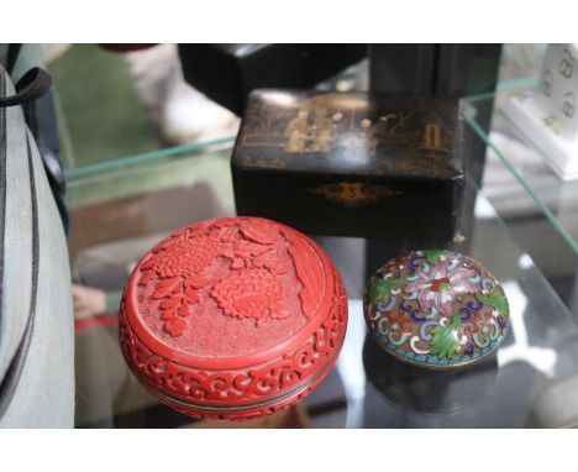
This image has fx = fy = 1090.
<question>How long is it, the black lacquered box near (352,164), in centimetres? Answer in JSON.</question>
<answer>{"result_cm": 12.5}</answer>
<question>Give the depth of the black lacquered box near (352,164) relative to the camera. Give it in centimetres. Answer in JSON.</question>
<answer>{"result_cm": 57.5}</answer>
